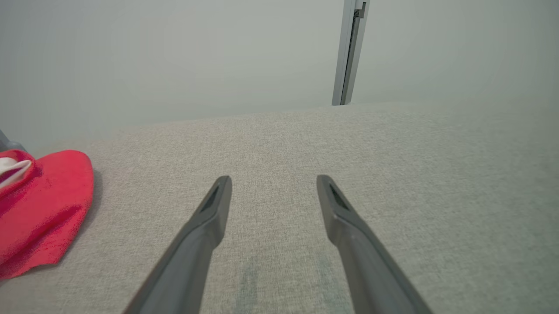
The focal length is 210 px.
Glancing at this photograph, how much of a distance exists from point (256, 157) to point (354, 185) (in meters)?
0.11

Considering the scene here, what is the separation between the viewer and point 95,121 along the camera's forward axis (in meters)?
0.58

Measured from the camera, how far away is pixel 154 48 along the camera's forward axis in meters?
0.50

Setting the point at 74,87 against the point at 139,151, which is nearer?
the point at 139,151

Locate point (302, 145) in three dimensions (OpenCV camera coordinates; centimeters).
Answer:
(2.7, -2.7, 25.5)

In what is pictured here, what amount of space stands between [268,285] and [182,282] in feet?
0.29

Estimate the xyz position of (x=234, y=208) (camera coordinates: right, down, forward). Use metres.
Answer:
(-0.038, 0.035, 0.182)

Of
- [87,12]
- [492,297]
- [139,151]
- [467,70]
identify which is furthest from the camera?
[467,70]

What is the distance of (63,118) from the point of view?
56.3 cm

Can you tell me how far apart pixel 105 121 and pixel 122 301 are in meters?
0.64

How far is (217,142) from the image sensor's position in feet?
0.90

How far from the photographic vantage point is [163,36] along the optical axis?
48.9cm

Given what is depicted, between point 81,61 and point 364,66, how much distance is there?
0.73 m

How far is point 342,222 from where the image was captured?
75 millimetres

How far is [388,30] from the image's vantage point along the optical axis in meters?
0.56

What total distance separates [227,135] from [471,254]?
0.27 metres

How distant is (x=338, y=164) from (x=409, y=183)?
0.07 metres

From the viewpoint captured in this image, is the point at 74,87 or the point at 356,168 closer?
the point at 356,168

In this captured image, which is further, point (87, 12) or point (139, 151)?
point (87, 12)

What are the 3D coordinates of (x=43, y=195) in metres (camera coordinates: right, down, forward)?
(-0.194, 0.023, 0.167)

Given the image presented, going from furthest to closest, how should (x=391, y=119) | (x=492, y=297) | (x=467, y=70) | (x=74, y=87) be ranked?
(x=467, y=70), (x=74, y=87), (x=391, y=119), (x=492, y=297)

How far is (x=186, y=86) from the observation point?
1.856 feet

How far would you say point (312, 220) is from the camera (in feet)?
0.55
